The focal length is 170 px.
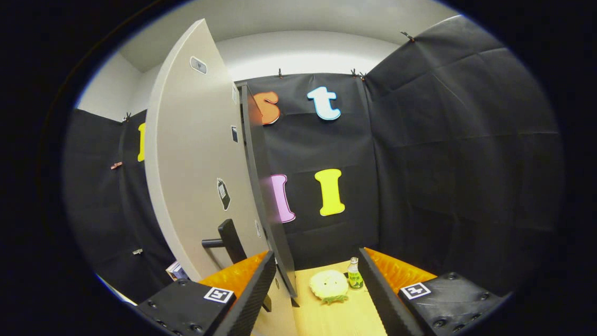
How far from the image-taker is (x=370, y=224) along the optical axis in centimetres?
109.5

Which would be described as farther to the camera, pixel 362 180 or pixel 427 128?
pixel 362 180

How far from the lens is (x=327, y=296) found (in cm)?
50.6

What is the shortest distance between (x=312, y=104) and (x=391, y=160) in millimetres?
653

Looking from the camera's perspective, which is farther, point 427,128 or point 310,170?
point 310,170

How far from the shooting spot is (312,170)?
106.0 cm

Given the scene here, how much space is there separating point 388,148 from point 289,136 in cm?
62.4

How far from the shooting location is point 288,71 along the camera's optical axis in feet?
3.547

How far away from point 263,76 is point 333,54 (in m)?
0.640

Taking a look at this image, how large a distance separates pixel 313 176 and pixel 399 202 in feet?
1.860

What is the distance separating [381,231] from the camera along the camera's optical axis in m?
1.085

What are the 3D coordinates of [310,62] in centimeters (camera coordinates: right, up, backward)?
(6.8, 94.3, -110.8)

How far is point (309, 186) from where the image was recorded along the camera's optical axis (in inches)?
41.51

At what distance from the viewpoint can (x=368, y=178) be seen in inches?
43.59

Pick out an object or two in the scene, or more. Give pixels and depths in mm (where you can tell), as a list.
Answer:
- black bar handle (230, 241)
- dark thin panel (262, 193): 498 mm
- small green bottle (354, 274): 527 mm
- pale yellow fluffy shoe (329, 285): 540 mm

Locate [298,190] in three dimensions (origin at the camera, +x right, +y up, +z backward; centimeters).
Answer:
(-0.6, -15.6, -104.5)

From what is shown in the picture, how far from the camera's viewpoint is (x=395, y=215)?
0.959 metres

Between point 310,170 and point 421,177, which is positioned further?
point 310,170
